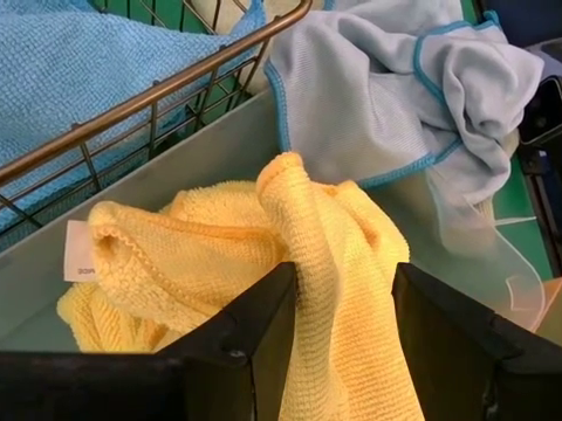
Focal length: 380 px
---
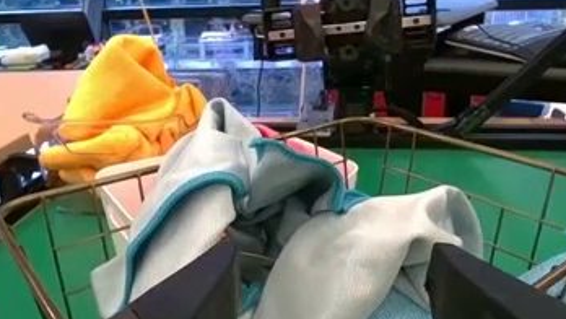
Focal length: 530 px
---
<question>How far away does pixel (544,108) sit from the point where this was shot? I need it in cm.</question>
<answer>95.8 cm.</answer>
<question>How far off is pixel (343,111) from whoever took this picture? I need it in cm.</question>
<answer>75.1 cm.</answer>
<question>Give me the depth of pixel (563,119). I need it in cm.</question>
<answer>88.8 cm.</answer>
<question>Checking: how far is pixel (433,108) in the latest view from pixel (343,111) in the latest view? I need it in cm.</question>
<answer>41.8 cm.</answer>
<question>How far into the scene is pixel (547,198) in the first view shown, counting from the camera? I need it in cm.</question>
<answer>31.7 cm.</answer>
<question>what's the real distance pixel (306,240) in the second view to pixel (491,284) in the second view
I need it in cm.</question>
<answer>17.7 cm.</answer>
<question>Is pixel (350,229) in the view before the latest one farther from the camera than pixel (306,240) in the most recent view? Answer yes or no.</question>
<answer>No.</answer>
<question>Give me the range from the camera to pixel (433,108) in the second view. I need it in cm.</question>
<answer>110.1 cm.</answer>
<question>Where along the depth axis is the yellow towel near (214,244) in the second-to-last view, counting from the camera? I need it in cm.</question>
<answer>14.6 cm.</answer>
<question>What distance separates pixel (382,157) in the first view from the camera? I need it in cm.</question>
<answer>20.3 cm.</answer>
